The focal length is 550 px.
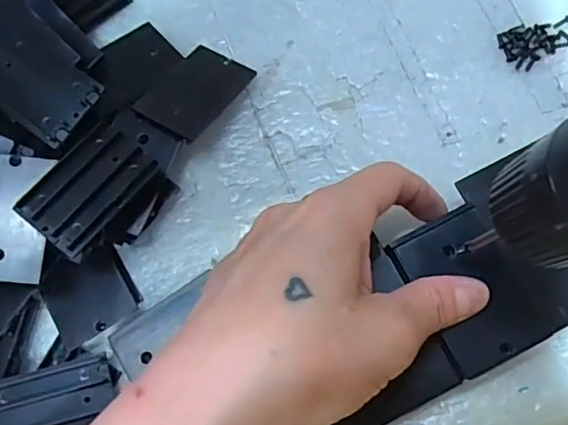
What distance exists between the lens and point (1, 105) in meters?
0.252

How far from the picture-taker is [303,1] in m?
0.296

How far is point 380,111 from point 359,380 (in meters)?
0.150

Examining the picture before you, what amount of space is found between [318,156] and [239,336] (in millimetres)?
132

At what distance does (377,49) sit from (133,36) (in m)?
0.126

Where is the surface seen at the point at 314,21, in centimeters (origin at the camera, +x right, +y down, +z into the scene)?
(1.6, -10.1, 29.1)

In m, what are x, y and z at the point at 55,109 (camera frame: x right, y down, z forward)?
(-0.103, -0.047, 0.250)

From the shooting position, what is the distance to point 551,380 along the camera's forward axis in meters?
0.228

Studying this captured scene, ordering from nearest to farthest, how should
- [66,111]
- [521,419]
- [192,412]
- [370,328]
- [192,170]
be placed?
[192,412], [370,328], [521,419], [66,111], [192,170]

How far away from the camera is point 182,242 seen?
0.264m

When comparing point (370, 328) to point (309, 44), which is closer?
point (370, 328)

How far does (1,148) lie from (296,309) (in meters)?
0.166

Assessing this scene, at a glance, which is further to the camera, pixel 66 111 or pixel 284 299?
pixel 66 111

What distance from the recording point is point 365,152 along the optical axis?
268 mm

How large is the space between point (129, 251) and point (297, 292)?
0.128 m

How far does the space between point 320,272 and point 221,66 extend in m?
0.155

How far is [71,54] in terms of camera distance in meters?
0.256

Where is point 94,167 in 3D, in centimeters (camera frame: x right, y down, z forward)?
(-8.2, -1.9, 24.1)

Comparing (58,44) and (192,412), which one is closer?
(192,412)

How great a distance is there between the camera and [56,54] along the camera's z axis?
0.837 ft

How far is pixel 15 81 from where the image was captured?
0.253 m

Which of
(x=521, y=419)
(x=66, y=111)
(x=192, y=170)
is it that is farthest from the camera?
(x=192, y=170)

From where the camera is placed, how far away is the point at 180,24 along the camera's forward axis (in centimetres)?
29.6
